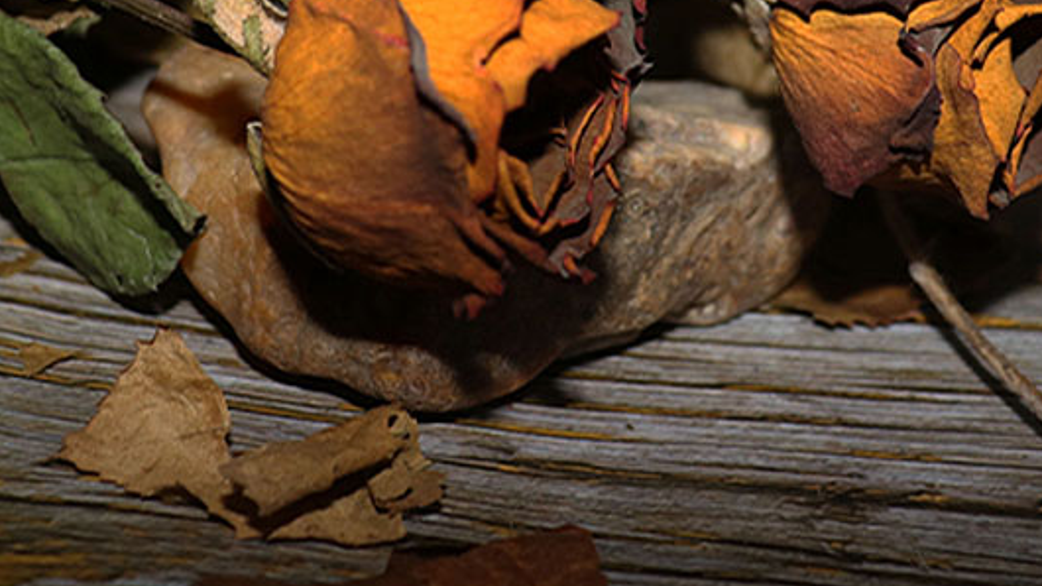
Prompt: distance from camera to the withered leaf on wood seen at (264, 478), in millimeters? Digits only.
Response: 295

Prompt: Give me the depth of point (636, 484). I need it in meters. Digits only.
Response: 0.313

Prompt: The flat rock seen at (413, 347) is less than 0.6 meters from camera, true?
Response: yep

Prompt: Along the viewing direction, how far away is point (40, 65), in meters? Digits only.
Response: 0.324

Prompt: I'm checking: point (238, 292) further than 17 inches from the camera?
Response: nope

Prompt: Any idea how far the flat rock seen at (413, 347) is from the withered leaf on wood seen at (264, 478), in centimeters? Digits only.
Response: 3.0

